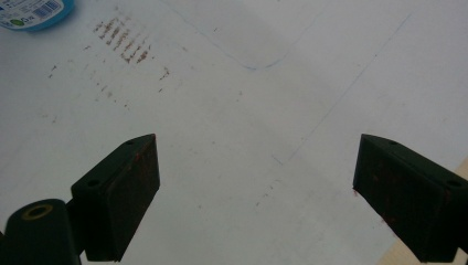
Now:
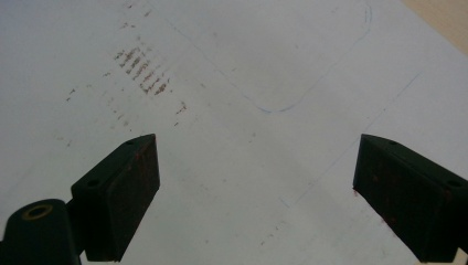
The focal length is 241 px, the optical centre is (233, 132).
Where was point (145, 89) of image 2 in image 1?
[126, 59]
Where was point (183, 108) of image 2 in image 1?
[166, 74]
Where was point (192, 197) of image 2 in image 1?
[182, 162]
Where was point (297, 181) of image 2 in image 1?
[289, 137]
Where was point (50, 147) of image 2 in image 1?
[35, 125]
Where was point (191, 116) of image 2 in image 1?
[175, 81]
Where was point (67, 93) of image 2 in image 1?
[49, 70]
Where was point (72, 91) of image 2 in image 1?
[53, 67]
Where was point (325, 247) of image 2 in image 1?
[322, 202]
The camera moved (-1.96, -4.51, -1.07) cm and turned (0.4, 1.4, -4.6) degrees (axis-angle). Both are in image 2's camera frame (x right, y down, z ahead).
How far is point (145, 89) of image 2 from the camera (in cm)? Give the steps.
Match in image 1: (126, 59)
Lens distortion: small
Corrected for the turn = (126, 59) rotated by (-0.4, -1.4, 4.6) degrees = (125, 51)
Disparity in y = 51 - 89 = -38 px
Pixels from centre = 51 - 132 = -81 px
Depth = (focal length · move down - pixels from centre · move ahead) / disparity = (241 · (-4.51) - (-81) · (-1.07)) / (-38) = (-1086.91 - 86.67) / (-38) = -1173.58 / (-38) = 30.9 cm
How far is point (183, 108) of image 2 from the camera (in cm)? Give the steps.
Match in image 1: (166, 74)
Lens distortion: small
Corrected for the turn = (166, 74) rotated by (-0.4, -1.4, 4.6) degrees = (165, 70)
Disparity in y = 70 - 108 = -38 px
Pixels from centre = 70 - 132 = -62 px
Depth = (focal length · move down - pixels from centre · move ahead) / disparity = (241 · (-4.51) - (-62) · (-1.07)) / (-38) = (-1086.91 - 66.34) / (-38) = -1153.25 / (-38) = 30.3 cm
